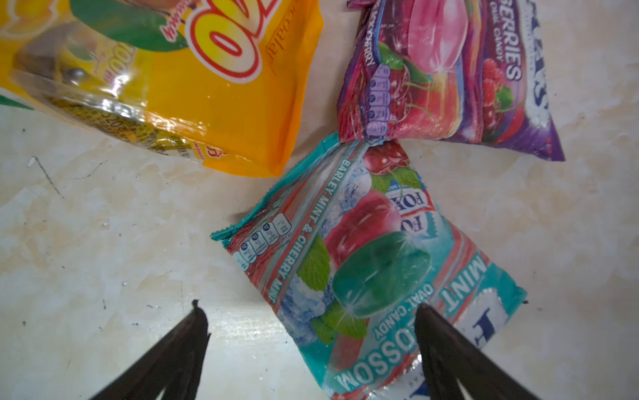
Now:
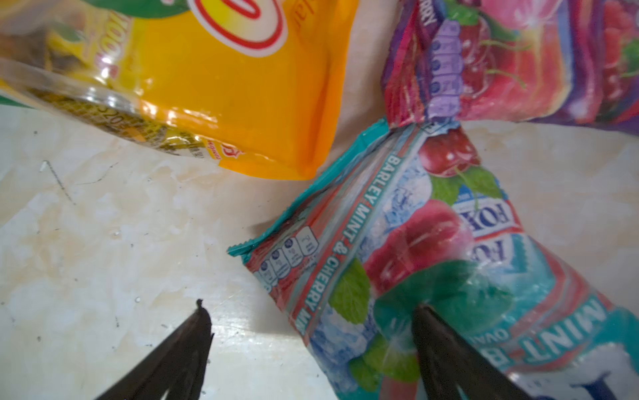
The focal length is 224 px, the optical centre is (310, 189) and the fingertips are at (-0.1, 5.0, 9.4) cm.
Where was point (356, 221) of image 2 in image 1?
[319, 207]
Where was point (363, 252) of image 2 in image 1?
[324, 230]
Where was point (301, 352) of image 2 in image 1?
[271, 322]
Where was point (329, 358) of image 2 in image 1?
[295, 317]
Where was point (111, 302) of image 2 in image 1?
[98, 287]
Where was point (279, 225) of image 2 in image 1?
[256, 213]
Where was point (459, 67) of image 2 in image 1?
[388, 101]
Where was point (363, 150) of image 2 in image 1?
[323, 153]
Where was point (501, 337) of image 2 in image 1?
[428, 291]
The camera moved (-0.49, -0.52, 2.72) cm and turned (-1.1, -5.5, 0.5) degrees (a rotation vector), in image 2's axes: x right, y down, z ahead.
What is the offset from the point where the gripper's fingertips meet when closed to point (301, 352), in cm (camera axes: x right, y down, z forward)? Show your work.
Match in image 1: (271, 322)
Lens distortion: small
Corrected for the turn = (271, 322) rotated by (1.1, 5.5, -0.5) degrees = (294, 315)
Parallax in y = 315 - 352 = -37 px
Pixels from centre = 315 - 189 = 126 px
Depth = (focal length * move down - pixels from centre * move ahead) / parallax = (224 * (-0.52) - 126 * 2.72) / (-37) = (-116.48 - 342.72) / (-37) = -459.2 / (-37) = 12.4 cm
Right of the camera: about -0.5 cm
Down from the camera: about 8.4 cm
Offset = (right, down, depth) - fingertips = (-0.5, 8.4, 12.4) - (-0.1, 5.0, 9.4) = (-0.4, 3.4, 3.0) cm
Between the fingers? no
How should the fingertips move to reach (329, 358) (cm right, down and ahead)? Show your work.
Match in image 1: (295, 317)
Lens distortion: small
Corrected for the turn = (295, 317) rotated by (1.1, 5.5, -0.5) degrees = (318, 311)
Parallax in y = 311 - 358 = -47 px
Pixels from centre = 311 - 189 = 122 px
Depth = (focal length * move down - pixels from centre * move ahead) / parallax = (224 * (-0.52) - 122 * 2.72) / (-47) = (-116.48 - 331.84) / (-47) = -448.32 / (-47) = 9.5 cm
Right of the camera: about 0.8 cm
Down from the camera: about 6.7 cm
Offset = (right, down, depth) - fingertips = (0.8, 6.7, 9.5) - (-0.1, 5.0, 9.4) = (0.9, 1.7, 0.1) cm
Between the fingers? maybe
